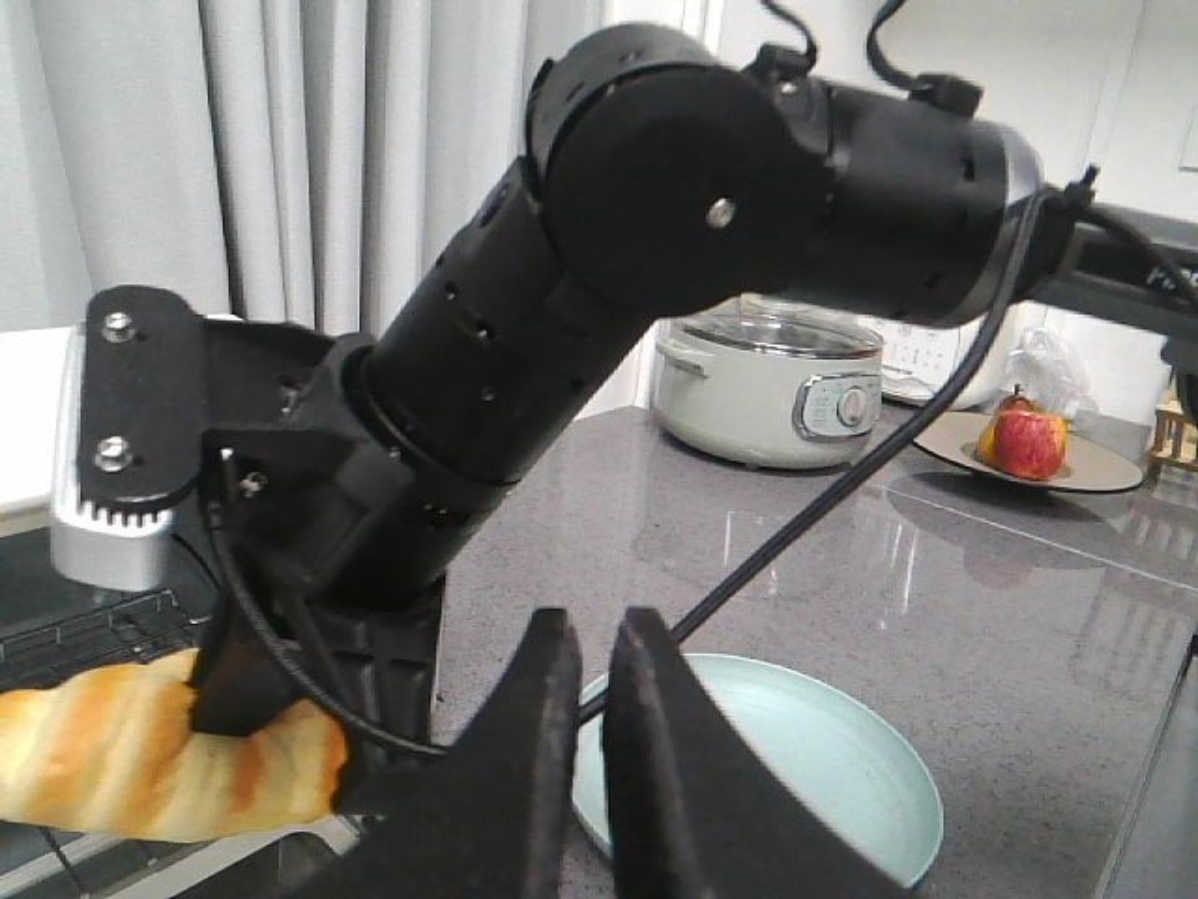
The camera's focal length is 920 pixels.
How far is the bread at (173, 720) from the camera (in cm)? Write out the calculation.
Actual span ≈ 5.8 cm
Opposite edges: (173, 654), (173, 840)
Span in pixels = 840 − 654 = 186 px
Depth = focal length × actual span ÷ span in pixels = 920 × 5.8 ÷ 186 = 28.7 cm
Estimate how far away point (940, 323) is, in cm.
23.8
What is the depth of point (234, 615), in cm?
26.5
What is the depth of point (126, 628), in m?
0.500
